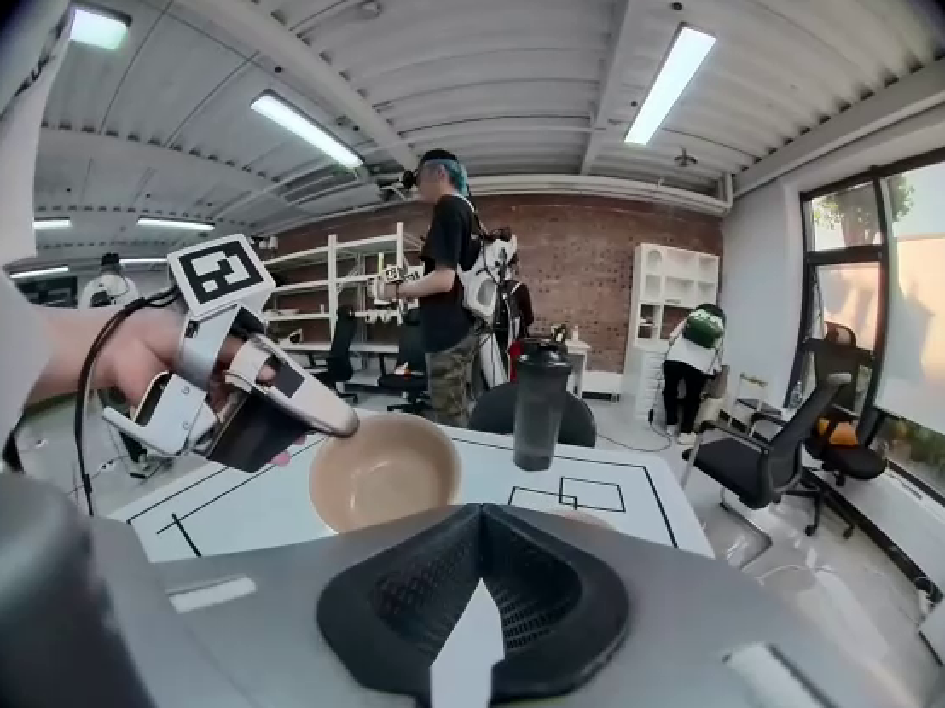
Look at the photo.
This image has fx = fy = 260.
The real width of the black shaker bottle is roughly 7.1 centimeters.
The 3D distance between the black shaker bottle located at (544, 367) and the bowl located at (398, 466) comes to 23.9 centimeters.
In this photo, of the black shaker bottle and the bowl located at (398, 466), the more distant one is the black shaker bottle.
